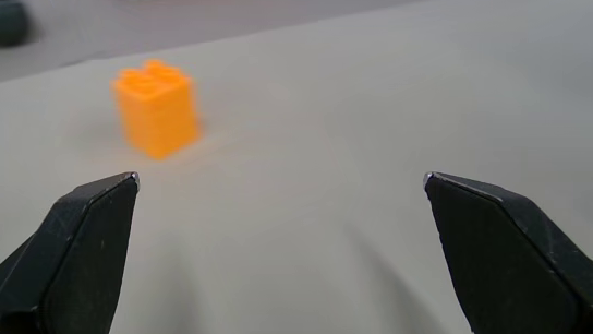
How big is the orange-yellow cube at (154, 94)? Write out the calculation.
Actual size ≈ 5.2 cm
Edges: (146, 62), (170, 153)
Size in the image = √((170 − 146)² + (153 − 62)²) = 94 px
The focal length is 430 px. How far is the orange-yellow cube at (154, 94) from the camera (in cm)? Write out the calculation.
Depth = focal length × actual size ÷ size in the image = 430 × 5.2 ÷ 94 = 23.8 cm
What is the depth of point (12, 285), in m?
0.061
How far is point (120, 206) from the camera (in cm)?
9.0
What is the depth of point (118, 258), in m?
0.086
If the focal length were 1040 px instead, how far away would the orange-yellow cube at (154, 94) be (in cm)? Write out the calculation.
Depth = focal length × actual size ÷ size in the image = 1040 × 5.2 ÷ 94 = 57.5 cm
